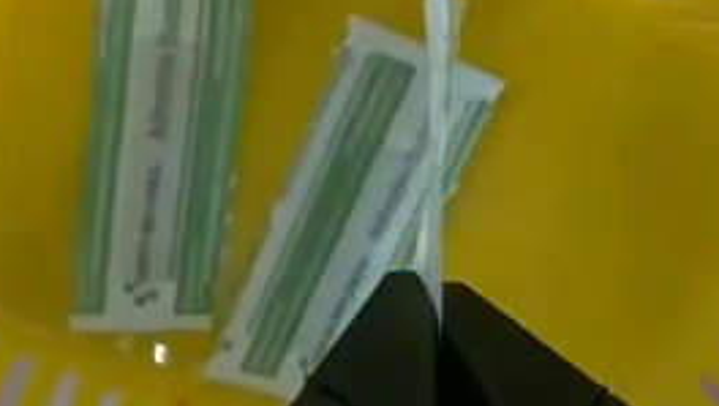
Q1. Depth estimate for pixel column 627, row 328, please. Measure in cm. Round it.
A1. Its depth is about 15cm.

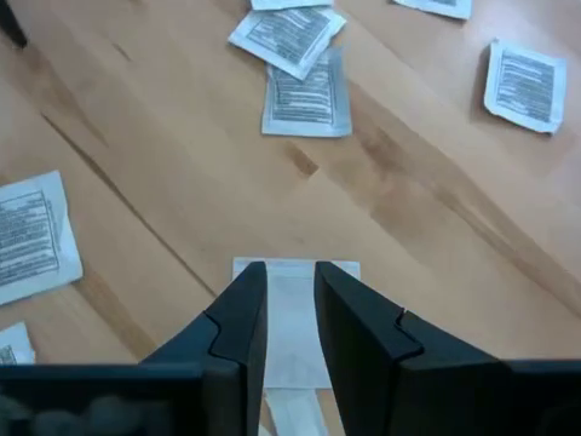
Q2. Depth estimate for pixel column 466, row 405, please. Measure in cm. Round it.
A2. Its depth is about 5cm.

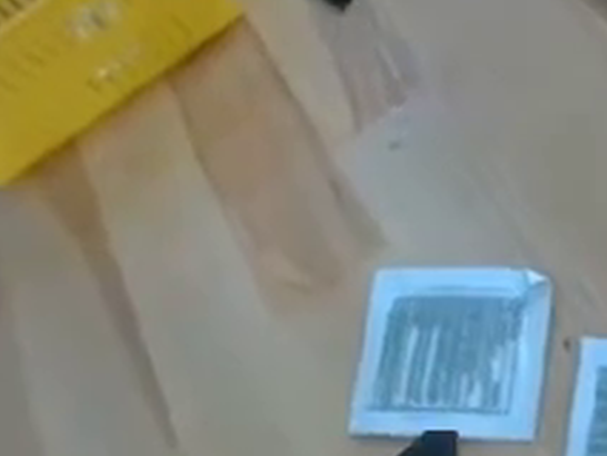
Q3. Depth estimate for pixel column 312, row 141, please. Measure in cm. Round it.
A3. Its depth is about 33cm.

